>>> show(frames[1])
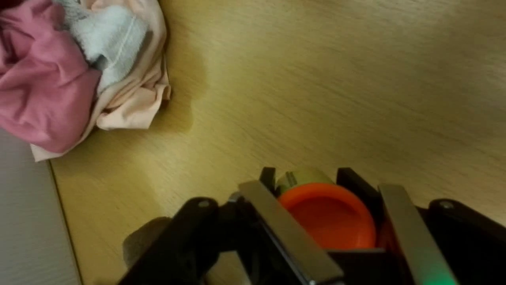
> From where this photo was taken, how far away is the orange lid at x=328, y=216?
about 12.9 centimetres
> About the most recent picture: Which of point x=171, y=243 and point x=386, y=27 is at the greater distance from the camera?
point x=386, y=27
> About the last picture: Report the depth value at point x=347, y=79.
about 22.0 centimetres
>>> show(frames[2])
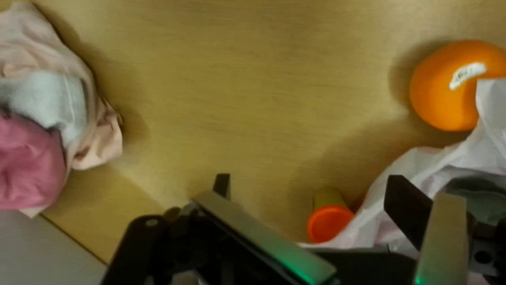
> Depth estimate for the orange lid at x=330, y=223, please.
about 30.0 centimetres
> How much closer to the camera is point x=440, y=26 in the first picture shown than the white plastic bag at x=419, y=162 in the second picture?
9.1 centimetres
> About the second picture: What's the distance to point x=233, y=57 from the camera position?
about 30.7 centimetres
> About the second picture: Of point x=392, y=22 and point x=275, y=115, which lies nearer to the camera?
point x=392, y=22
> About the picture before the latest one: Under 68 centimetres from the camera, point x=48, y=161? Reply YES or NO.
YES
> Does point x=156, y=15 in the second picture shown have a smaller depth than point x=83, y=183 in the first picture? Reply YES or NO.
YES
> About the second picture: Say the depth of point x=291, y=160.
about 33.7 centimetres
